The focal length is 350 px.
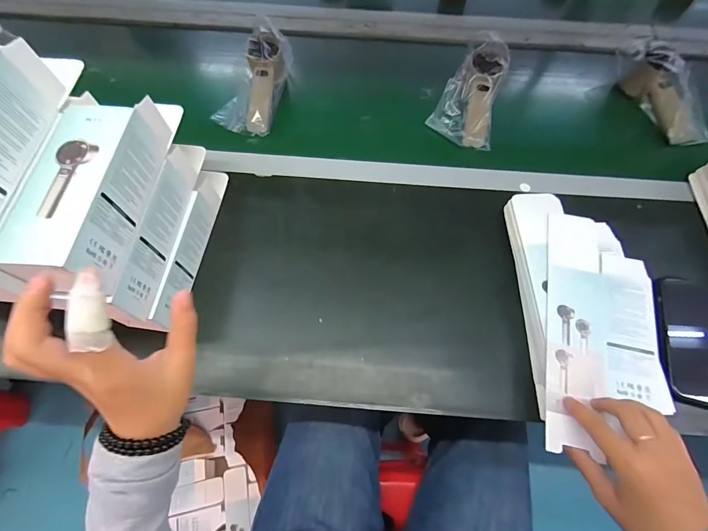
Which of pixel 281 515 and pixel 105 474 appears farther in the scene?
pixel 281 515

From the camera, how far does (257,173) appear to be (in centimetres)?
50.4

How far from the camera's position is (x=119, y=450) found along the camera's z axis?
243 mm

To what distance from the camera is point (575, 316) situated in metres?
0.39

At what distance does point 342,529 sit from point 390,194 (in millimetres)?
447

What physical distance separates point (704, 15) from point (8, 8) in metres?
1.49

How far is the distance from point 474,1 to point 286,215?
94.5cm

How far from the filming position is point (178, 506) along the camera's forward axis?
0.88 meters

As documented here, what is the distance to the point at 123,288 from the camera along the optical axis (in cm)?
31.2

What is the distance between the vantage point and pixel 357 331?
1.428 ft

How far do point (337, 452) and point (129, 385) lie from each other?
339mm

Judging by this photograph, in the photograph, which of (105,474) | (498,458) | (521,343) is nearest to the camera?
(105,474)

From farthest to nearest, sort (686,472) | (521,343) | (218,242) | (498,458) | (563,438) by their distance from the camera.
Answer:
1. (498,458)
2. (218,242)
3. (521,343)
4. (563,438)
5. (686,472)

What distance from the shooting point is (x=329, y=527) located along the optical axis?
0.44m

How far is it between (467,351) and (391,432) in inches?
28.36

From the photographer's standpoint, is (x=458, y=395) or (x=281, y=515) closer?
(x=458, y=395)

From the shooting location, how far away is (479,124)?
0.53m

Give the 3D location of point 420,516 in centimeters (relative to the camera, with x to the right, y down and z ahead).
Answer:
(9.5, 35.9, 49.9)

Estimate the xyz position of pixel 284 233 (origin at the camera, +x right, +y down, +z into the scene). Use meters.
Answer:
(-0.096, -0.044, 0.479)

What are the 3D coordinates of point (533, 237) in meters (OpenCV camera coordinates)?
(0.218, -0.034, 0.431)

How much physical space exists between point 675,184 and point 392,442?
2.834 ft

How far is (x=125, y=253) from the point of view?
311 mm
